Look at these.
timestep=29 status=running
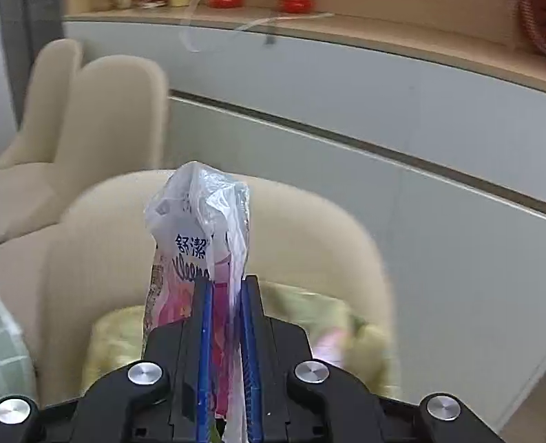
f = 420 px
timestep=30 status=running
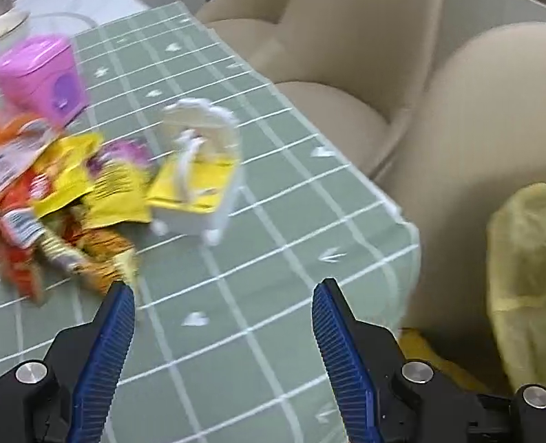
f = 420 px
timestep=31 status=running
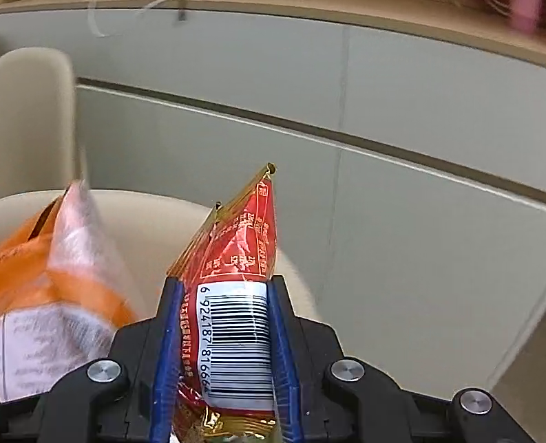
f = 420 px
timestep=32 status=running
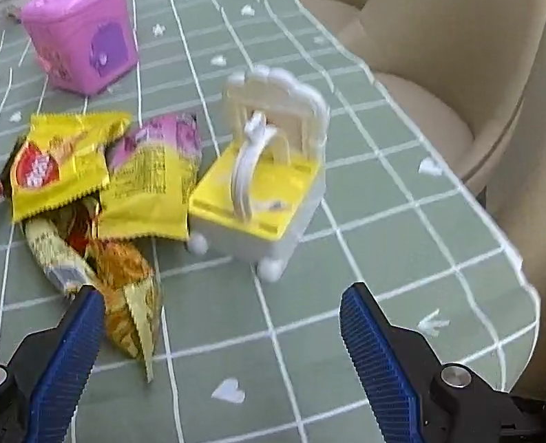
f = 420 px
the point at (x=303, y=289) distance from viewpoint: 21.1 cm
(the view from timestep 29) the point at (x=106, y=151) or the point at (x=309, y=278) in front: the point at (x=309, y=278)
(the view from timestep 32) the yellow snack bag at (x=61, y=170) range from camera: 23.0 cm
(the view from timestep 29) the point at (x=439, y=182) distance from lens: 72.0 cm
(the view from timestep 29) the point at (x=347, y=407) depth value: 7.0 cm
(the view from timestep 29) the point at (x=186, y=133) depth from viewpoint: 109.5 cm
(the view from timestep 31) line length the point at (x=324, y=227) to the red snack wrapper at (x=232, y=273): 67.4 cm
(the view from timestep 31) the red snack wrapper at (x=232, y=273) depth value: 11.8 cm
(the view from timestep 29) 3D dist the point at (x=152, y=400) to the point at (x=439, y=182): 73.0 cm
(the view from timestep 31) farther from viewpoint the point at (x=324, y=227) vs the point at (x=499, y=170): the point at (x=324, y=227)
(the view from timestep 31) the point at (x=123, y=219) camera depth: 31.5 cm
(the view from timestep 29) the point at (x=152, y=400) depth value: 7.2 cm
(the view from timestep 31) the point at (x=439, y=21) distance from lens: 53.4 cm
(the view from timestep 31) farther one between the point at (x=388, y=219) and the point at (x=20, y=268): the point at (x=388, y=219)
